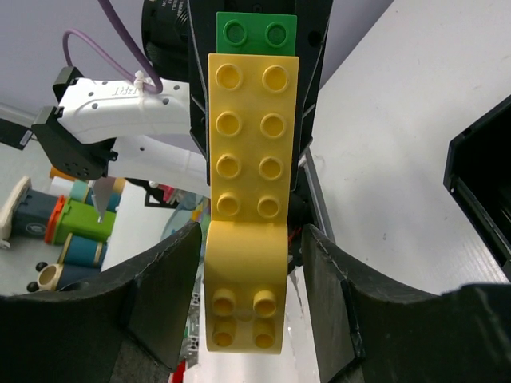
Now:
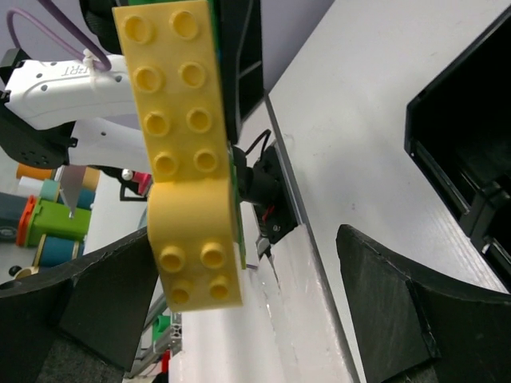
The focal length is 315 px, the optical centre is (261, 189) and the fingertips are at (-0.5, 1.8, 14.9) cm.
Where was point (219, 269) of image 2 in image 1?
[268, 318]
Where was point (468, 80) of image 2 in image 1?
out of view
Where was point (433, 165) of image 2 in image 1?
[474, 204]
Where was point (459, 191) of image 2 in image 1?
[503, 233]
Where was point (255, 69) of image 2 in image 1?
[310, 110]
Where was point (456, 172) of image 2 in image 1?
[499, 213]
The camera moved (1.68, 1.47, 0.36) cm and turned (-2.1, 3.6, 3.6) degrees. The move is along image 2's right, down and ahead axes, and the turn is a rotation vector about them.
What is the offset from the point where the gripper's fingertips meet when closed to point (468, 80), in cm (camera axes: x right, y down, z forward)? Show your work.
Same point in image 1: out of view, so can't triangulate
Depth by eye ≈ 27.7 cm
Right of the camera ≈ 18.4 cm
Down from the camera ≈ -9.8 cm
From the fingertips = (right, down, depth) − fingertips = (18.4, -9.8, 27.7) − (-0.5, 1.8, 14.9) = (18.9, -11.6, 12.8) cm
Between the fingers? no
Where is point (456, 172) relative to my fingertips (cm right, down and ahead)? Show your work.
Same point in image 1: (499, 213)
Lens distortion: small
With the camera's turn undone = (499, 213) rotated by (2.1, -3.6, -3.6) degrees = (470, 187)
Parallax in y = 187 − 172 = 15 px
Pixels from centre = 187 − 189 = -2 px
Depth = (focal length × move down − pixels from centre × move ahead) ÷ parallax = (315 × 1.47 − (-2) × 0.36) ÷ 15 = (463.05 − (-0.72)) ÷ 15 = 463.77 ÷ 15 = 30.9 cm
Right of the camera ≈ 19.3 cm
Down from the camera ≈ -1.7 cm
From the fingertips = (right, down, depth) − fingertips = (19.3, -1.7, 30.9) − (-0.5, 1.8, 14.9) = (19.8, -3.5, 16.0) cm
Between the fingers? no
